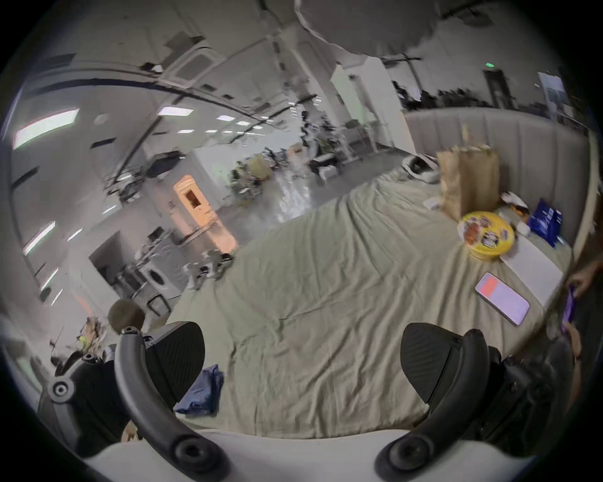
Could you figure out which of the spot at pixel [247, 183] and the spot at pixel [312, 206] is farther away?
Answer:
spot at pixel [247, 183]
Could you figure out which of the spot at pixel [427, 297] and the spot at pixel [319, 329] is farther away?
Answer:
spot at pixel [319, 329]
Could you figure out which of the spot at pixel [336, 322] and the spot at pixel [239, 296] is farther away?
Answer:
spot at pixel [239, 296]
Tell me the distance from the viewpoint to the spot at pixel [435, 175]. Report lengths in centimetres. Digits only.
Answer:
67.4
For the log: distance between the spot at pixel [239, 296] and the spot at pixel [319, 329]? Report lengths in centimetres. Digits only.
Answer:
45.0
Based on this photo, what's the distance between the spot at pixel [435, 175] and the spot at pixel [336, 322]? Report lengths in centimetres. Digits only.
Answer:
80.9
what's the real distance the spot at pixel [427, 297] to the spot at pixel [247, 183]
Report lengths in centimetres. Digits only.
Answer:
651.9
